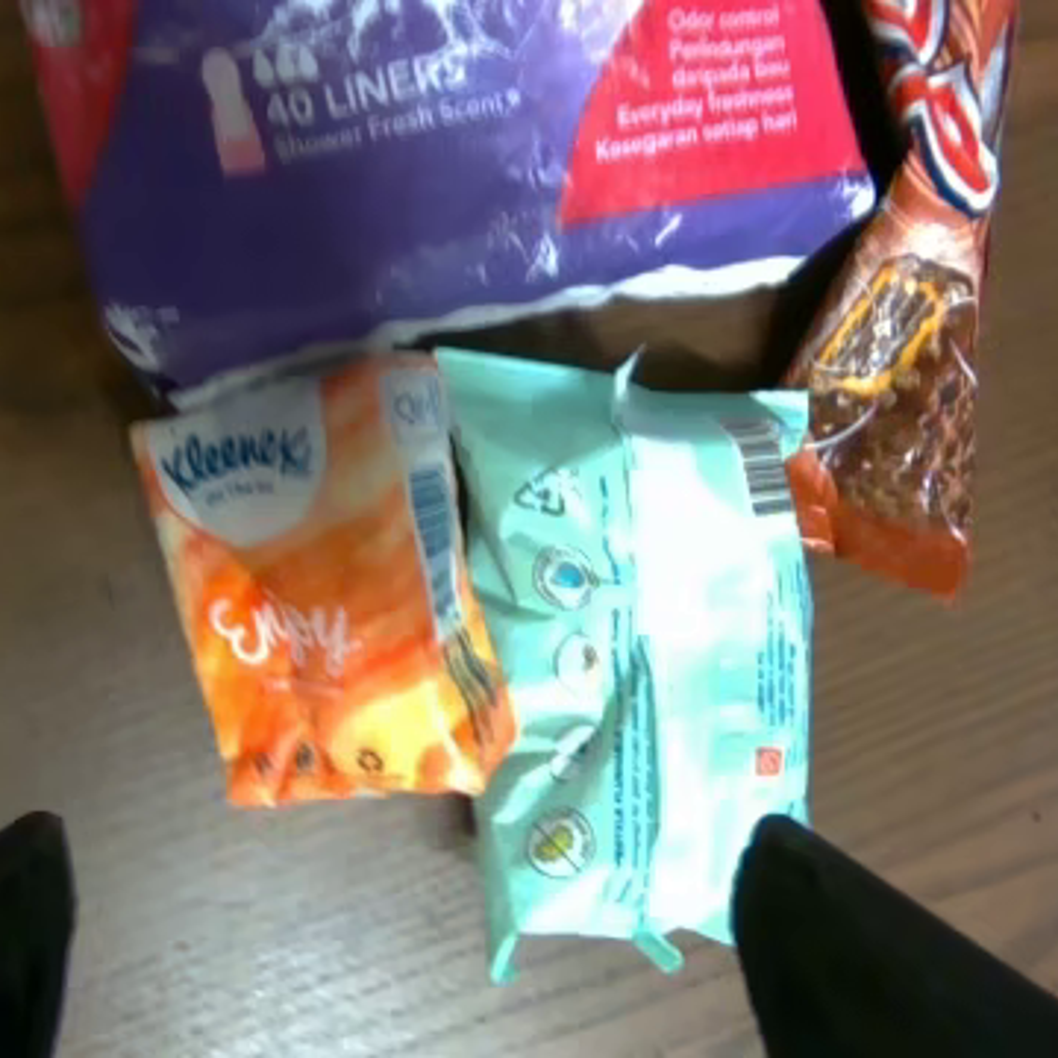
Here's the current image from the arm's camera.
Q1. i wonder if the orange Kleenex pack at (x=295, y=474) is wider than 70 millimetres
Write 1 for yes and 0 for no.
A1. 0

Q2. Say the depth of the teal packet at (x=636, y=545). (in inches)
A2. That's 6.9 inches.

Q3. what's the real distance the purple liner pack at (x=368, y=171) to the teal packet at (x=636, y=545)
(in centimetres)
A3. The distance is about 8.1 centimetres.

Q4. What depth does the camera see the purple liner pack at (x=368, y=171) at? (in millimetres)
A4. Roughly 141 millimetres from the viewpoint.

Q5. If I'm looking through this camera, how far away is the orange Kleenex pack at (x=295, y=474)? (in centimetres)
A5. It's about 15.5 centimetres away.

